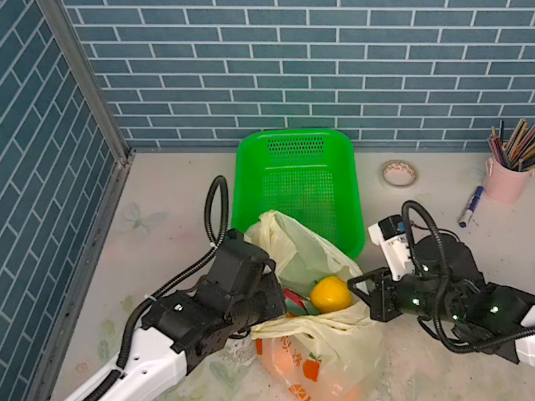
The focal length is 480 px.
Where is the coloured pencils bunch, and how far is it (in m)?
(526, 145), 1.063 m
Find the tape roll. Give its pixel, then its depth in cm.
(399, 174), 118.1 cm
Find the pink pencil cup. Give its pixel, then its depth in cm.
(504, 187), 109.9 cm
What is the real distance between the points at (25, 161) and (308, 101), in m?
0.59
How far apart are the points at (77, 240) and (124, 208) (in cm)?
12.0
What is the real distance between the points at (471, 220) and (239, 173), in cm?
53.1
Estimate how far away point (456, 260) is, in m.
0.58
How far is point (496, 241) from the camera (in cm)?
108.2
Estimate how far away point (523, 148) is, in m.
1.07
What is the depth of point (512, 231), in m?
1.09
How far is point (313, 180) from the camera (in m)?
1.17
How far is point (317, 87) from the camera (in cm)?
112.1
